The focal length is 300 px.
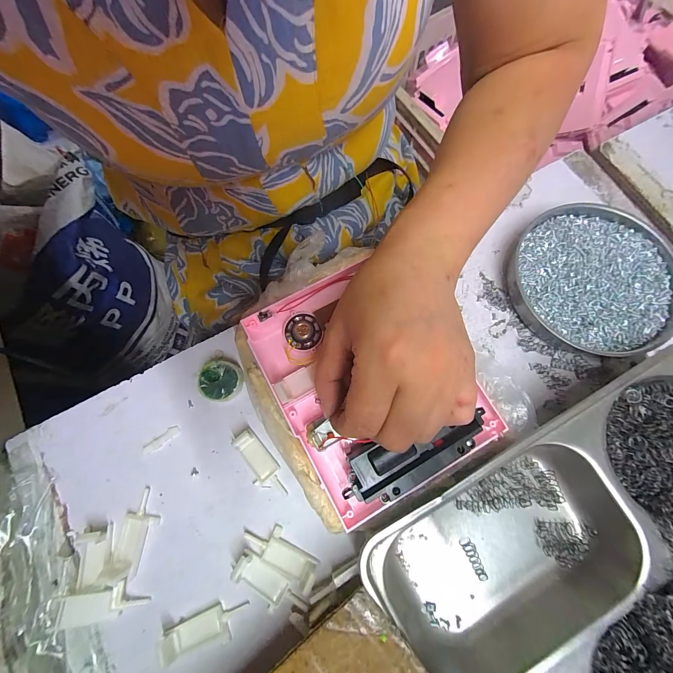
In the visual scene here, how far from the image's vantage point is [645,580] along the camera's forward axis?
0.184 m

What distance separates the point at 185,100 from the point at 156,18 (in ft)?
0.098

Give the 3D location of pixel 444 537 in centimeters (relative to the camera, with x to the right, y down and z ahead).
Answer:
(7.9, 14.8, 21.8)

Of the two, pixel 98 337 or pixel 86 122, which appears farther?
pixel 98 337

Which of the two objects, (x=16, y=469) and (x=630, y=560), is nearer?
(x=630, y=560)

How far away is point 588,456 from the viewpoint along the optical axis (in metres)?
0.199

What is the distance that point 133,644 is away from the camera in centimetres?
21.1

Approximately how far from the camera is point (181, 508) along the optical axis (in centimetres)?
23.2

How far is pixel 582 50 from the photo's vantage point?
0.689 ft

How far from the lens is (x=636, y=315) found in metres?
0.249

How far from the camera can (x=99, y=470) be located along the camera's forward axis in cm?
23.8

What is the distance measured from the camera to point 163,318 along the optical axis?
0.695m

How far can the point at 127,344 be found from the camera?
624 mm

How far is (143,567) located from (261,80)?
1.092ft

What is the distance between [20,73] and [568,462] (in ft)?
1.245

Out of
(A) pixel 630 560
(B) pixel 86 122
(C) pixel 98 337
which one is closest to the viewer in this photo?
(B) pixel 86 122

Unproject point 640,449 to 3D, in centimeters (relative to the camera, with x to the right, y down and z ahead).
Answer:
(20.4, 7.6, 19.9)

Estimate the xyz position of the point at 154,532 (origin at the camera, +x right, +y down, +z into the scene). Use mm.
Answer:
(-140, 151, 228)

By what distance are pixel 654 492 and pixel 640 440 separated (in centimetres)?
3.5

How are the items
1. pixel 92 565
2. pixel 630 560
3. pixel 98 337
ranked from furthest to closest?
pixel 98 337
pixel 92 565
pixel 630 560

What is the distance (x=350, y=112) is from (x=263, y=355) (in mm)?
179

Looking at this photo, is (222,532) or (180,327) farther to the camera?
(180,327)

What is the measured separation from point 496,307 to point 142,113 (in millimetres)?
286
